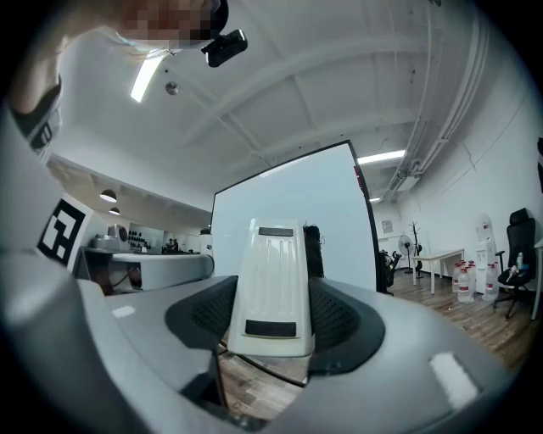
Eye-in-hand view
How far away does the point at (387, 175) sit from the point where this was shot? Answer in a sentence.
The point at (387, 175) has a depth from the camera of 376 centimetres.
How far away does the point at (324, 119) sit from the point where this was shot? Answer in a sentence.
The point at (324, 119) has a depth from the camera of 245 centimetres.
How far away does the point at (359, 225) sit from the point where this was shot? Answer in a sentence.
The point at (359, 225) has a depth from the camera of 51 centimetres.
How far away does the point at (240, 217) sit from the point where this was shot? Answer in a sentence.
The point at (240, 217) has a depth from the camera of 97 centimetres.
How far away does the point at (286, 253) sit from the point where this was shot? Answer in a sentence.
The point at (286, 253) has a depth from the camera of 10 centimetres.
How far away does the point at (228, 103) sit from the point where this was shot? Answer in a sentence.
The point at (228, 103) has a depth from the camera of 204 centimetres.
